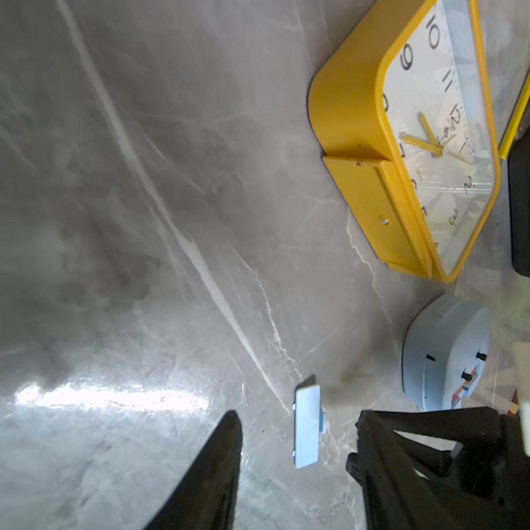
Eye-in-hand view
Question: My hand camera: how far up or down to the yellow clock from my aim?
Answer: up by 80 mm

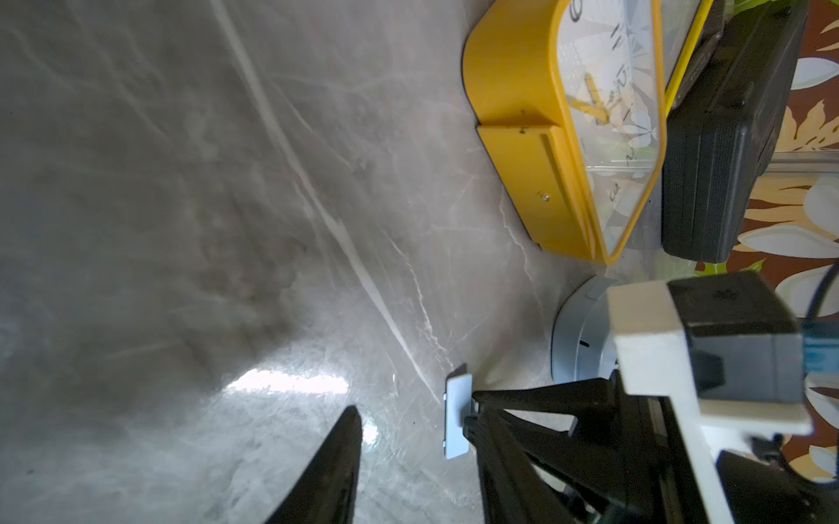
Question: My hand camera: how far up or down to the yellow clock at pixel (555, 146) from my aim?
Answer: up by 73 mm

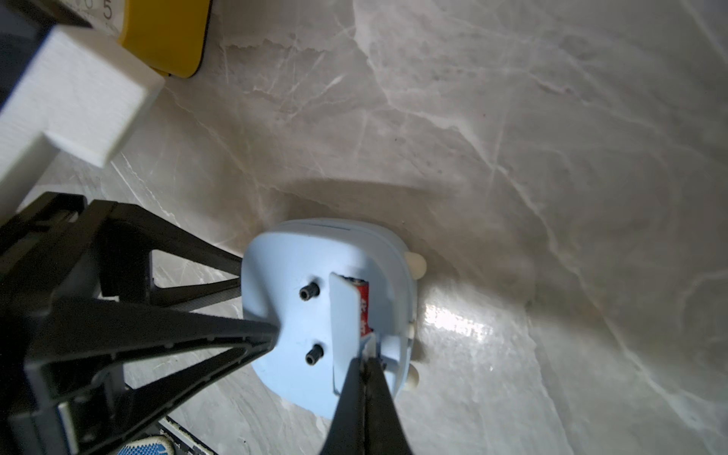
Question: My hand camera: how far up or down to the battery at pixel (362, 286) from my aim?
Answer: up by 19 mm

